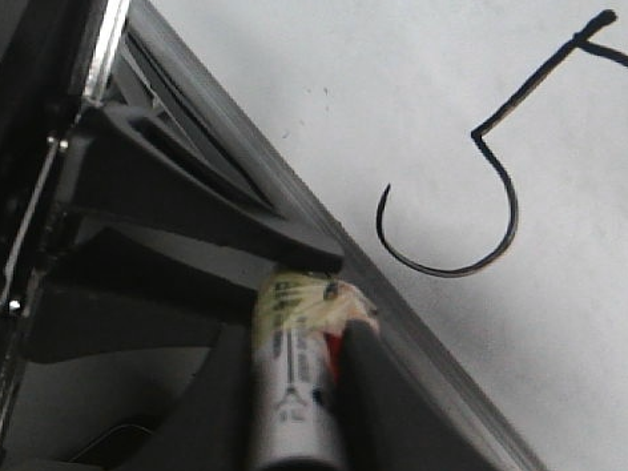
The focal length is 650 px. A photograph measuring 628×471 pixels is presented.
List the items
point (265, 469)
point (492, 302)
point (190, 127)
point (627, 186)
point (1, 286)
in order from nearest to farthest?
point (265, 469) < point (1, 286) < point (627, 186) < point (492, 302) < point (190, 127)

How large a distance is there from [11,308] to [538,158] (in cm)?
17.7

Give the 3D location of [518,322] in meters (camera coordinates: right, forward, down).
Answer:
(0.077, 0.252, 0.033)

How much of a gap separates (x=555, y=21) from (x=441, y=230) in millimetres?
88

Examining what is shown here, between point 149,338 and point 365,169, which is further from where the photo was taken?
point 365,169

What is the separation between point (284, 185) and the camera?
0.309 meters

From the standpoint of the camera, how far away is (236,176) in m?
0.324

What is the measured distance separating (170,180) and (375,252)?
149 mm

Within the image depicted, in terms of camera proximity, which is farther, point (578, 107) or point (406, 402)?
point (578, 107)

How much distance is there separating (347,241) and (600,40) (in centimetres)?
13.1

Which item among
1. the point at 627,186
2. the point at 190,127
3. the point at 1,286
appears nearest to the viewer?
the point at 1,286

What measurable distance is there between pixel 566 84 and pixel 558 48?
0.012 m

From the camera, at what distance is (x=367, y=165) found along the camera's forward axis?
0.279 m

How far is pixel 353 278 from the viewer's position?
0.959ft

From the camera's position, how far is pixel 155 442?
7.9cm

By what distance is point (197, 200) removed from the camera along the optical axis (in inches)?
6.04

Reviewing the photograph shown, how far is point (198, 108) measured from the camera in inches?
13.13

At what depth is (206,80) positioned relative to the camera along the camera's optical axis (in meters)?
0.329

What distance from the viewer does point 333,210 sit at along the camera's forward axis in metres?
0.295

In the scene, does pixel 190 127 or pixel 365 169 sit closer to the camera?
pixel 365 169

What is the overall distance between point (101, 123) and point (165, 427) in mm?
85

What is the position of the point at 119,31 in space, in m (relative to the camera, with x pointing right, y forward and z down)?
(-0.046, 0.151, -0.048)

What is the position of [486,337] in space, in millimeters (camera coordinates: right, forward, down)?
(68, 261, 40)
